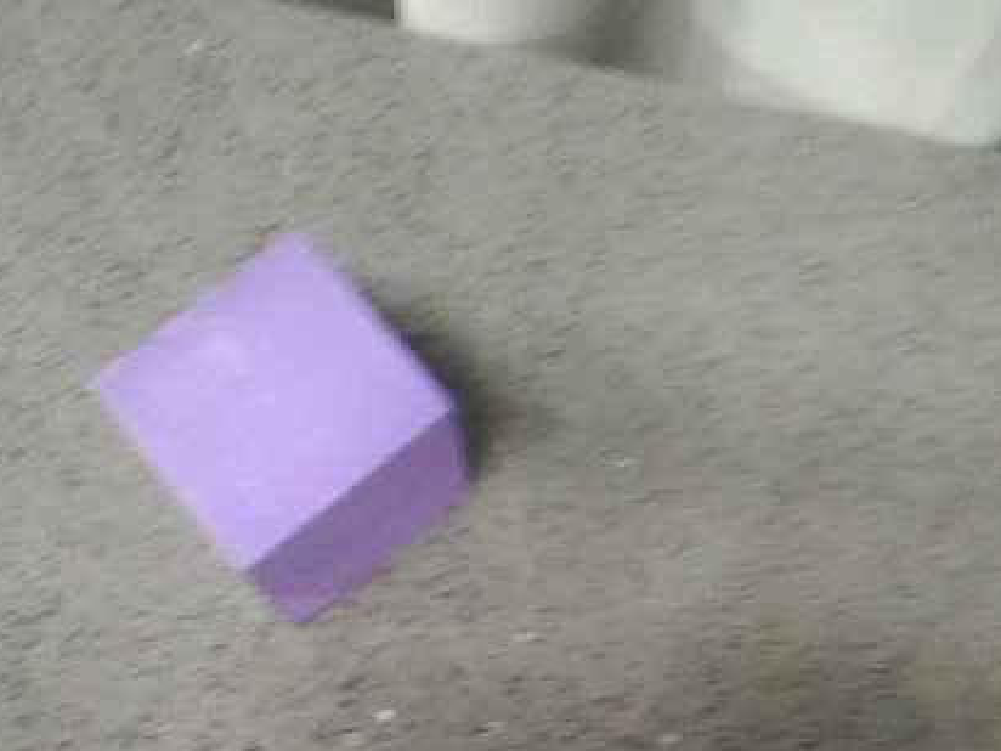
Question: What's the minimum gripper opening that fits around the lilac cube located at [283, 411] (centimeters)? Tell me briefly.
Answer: The breadth of the lilac cube located at [283, 411] is about 6.1 cm.

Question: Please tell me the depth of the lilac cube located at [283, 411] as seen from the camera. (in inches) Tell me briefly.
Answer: Measured from the camera, the lilac cube located at [283, 411] is 10.6 in away.

